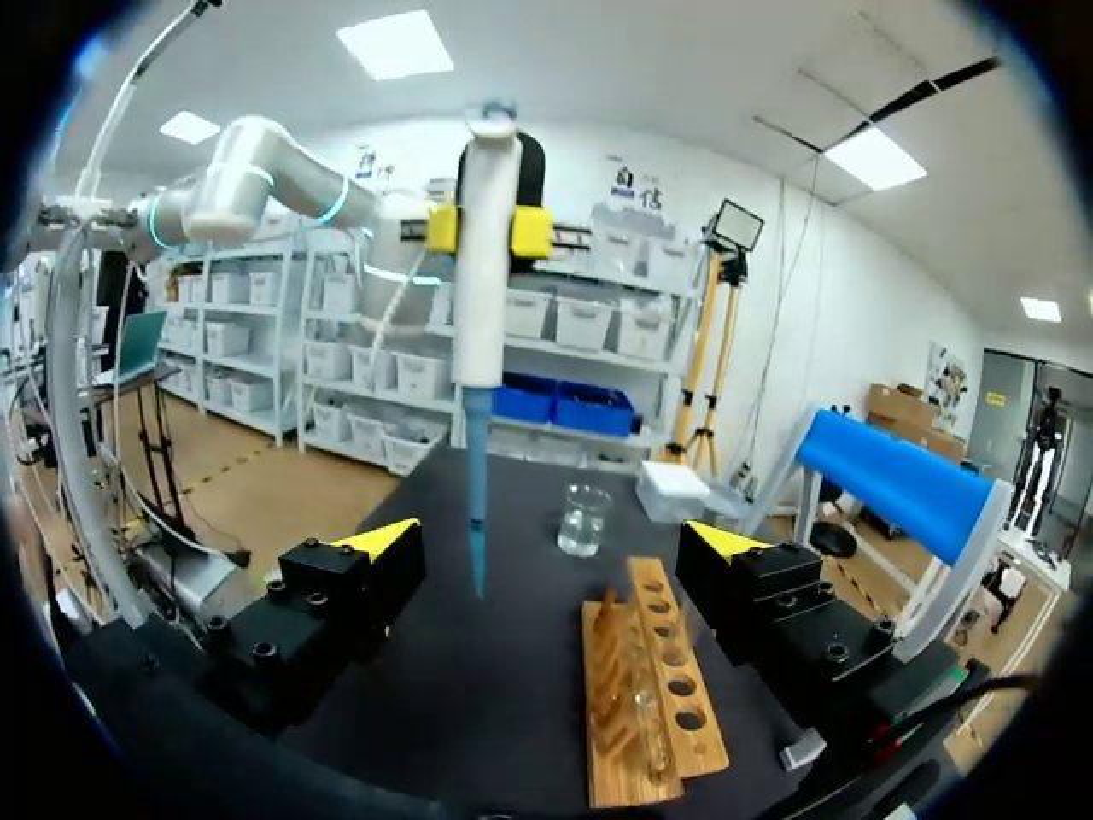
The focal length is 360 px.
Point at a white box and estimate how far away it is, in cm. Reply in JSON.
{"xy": [583, 320], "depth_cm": 175.5}
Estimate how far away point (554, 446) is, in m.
2.223
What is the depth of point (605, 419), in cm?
184.4
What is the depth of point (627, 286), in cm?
206.5
